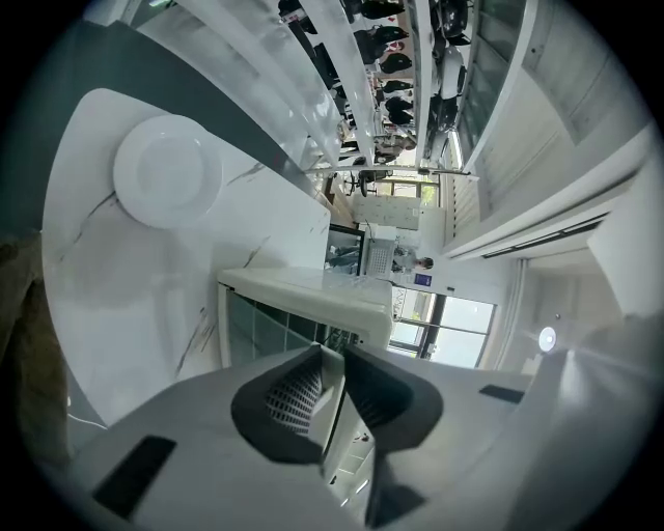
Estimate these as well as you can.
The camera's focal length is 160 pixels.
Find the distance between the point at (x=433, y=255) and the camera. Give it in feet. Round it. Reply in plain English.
From the viewpoint of this photo, the point at (x=433, y=255) is 14 feet away.

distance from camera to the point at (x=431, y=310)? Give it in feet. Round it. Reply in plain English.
The point at (x=431, y=310) sits 14 feet from the camera.

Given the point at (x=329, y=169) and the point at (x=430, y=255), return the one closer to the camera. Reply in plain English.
Checking the point at (x=329, y=169) against the point at (x=430, y=255), the one with less depth is the point at (x=329, y=169).

